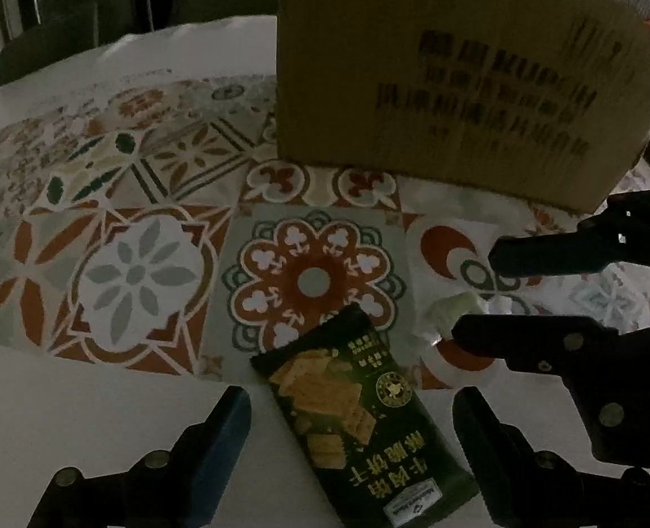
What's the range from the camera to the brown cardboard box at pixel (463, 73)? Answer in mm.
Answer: Roughly 142 mm from the viewpoint.
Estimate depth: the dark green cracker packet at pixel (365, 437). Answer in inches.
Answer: 4.2 in, roughly.
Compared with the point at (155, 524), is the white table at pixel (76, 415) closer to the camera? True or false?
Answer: false
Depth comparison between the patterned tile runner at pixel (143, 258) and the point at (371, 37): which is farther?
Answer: The patterned tile runner at pixel (143, 258) is the more distant one.
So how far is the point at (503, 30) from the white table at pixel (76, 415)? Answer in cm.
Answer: About 25.6 cm.
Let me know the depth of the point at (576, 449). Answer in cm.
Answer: About 10.8 cm.
